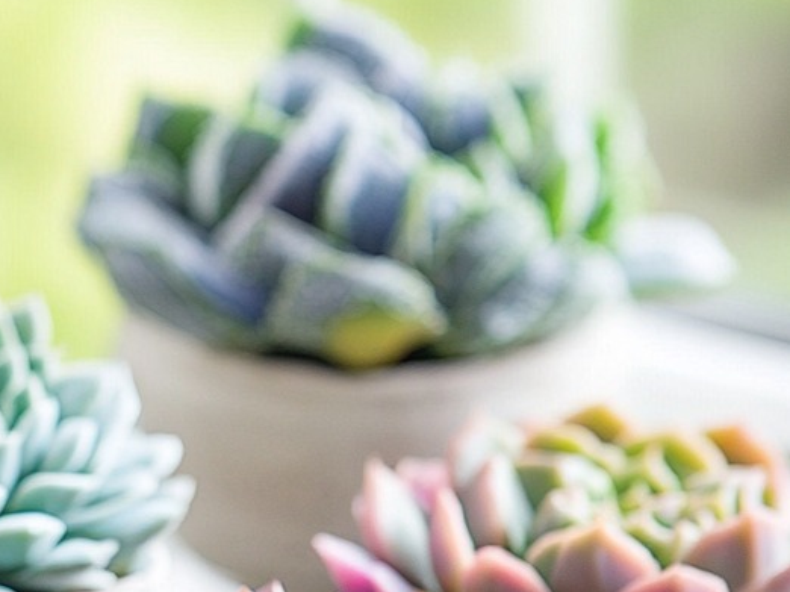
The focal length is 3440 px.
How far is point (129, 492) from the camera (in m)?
0.64
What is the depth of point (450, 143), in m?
0.80
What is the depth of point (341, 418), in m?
0.76
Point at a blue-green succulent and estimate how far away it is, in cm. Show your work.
Location: (386, 209)
Edges: (85, 205), (712, 232)
Span in the image = √((712 - 85)² + (232 - 205)²) = 628 px
True span ≈ 14.1 cm
Distance = focal length · true span / span in the image = 3440 · 14.1 / 628 = 77.2 cm
